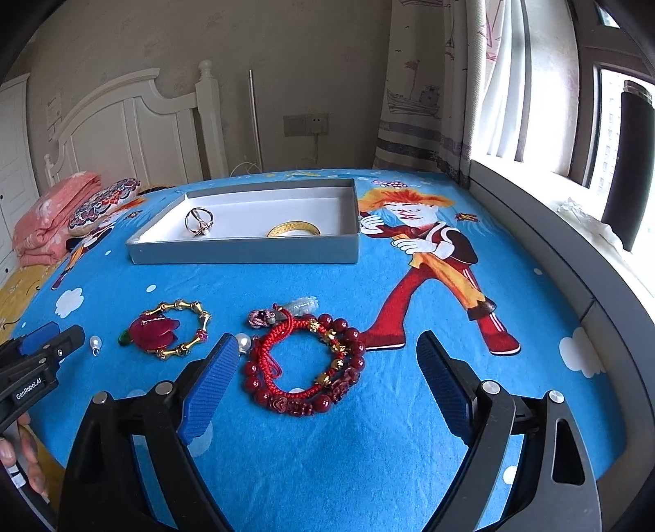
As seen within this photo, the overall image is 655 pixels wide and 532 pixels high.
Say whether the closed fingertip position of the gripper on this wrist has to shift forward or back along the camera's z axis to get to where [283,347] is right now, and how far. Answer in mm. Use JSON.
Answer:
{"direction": "forward", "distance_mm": 43}

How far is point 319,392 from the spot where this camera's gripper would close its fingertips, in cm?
4.1

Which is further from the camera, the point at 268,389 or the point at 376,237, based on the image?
the point at 376,237

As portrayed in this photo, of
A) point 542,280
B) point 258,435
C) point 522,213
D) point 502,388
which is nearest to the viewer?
point 502,388

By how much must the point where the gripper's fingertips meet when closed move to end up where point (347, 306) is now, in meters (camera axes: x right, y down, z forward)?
(0.014, -0.007, 0.074)

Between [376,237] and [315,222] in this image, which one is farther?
[315,222]

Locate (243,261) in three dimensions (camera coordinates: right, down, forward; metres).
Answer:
(-0.089, -0.009, 0.251)

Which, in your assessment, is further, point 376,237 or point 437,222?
point 437,222

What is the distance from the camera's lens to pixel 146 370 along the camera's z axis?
150mm

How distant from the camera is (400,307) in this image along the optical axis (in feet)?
0.654

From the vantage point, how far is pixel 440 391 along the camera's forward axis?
0.271ft

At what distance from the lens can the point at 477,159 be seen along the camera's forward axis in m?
0.381

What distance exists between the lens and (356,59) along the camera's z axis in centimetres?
69.6

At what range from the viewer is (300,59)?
70.2 centimetres

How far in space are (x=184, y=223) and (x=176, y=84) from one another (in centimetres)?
92.2

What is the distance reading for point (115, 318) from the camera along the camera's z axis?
0.623ft

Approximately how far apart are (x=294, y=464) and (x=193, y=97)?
1.140 metres

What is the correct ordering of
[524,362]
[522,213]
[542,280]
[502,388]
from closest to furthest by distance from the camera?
1. [502,388]
2. [524,362]
3. [542,280]
4. [522,213]

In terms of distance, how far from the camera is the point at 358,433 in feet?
0.401

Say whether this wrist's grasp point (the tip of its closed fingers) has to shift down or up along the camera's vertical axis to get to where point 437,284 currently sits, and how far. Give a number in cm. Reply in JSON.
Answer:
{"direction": "up", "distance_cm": 2.4}

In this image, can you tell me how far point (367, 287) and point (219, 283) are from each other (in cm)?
14.1

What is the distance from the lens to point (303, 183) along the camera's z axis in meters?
0.366

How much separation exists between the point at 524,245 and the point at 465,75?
326 millimetres

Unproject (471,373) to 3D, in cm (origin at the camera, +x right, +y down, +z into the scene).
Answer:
(5.1, 3.7, 7.5)

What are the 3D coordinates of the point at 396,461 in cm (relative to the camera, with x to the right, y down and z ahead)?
(3.7, 10.5, 10.6)

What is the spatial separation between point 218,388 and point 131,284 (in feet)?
0.799

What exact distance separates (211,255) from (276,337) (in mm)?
136
